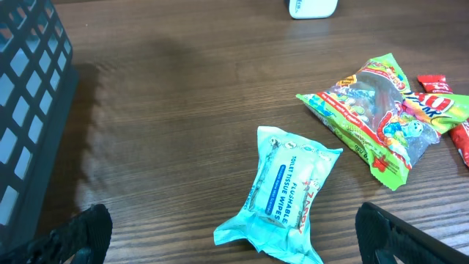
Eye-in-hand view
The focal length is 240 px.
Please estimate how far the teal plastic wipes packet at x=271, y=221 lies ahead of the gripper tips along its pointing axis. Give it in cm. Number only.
5.5
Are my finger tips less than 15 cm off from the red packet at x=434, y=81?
No.
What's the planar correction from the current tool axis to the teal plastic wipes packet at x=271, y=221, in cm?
2.7 to the right, then 6.1 down
